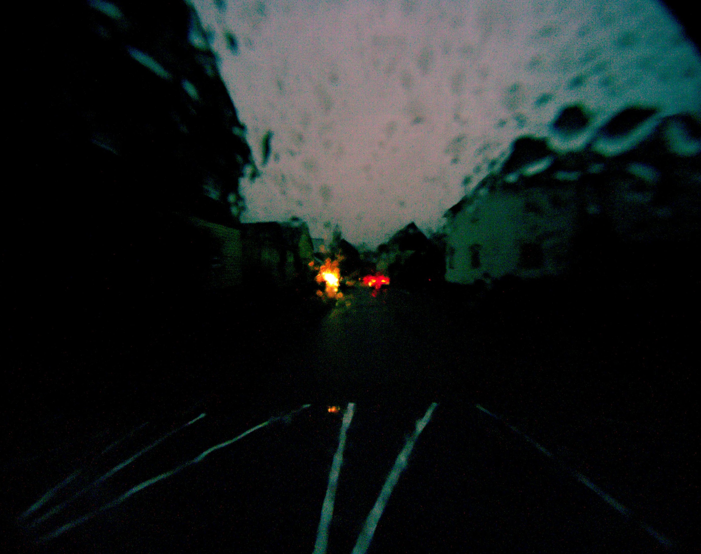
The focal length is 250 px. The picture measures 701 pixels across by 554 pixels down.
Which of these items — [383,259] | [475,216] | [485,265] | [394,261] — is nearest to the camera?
[485,265]

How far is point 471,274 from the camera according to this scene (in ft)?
46.4

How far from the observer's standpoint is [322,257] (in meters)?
47.0

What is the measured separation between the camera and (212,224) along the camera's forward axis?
994 cm

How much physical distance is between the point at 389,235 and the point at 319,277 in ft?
42.8

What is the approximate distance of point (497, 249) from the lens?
11964 mm

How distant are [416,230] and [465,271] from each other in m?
27.4

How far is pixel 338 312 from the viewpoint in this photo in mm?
11687

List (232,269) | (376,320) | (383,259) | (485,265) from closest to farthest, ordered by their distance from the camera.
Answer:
(376,320) → (232,269) → (485,265) → (383,259)

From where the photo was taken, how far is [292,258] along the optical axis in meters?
21.5

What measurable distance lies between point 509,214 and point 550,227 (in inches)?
69.9

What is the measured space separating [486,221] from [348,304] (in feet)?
28.5

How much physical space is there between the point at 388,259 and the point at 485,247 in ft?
96.5

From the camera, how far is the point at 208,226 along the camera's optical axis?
31.5ft

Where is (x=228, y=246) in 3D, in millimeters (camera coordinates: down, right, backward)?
(-1475, -5525, -11066)

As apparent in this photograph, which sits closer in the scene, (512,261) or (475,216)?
(512,261)

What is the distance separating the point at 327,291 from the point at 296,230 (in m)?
9.61

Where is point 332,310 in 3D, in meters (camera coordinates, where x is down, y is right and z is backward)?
(1.56, -1.00, -12.60)

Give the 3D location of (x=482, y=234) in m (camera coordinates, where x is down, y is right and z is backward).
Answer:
(-2.37, 6.81, -12.82)

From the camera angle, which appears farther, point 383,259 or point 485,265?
point 383,259

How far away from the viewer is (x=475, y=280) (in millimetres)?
13642

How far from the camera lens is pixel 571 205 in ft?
35.3

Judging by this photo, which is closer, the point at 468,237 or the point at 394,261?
the point at 468,237
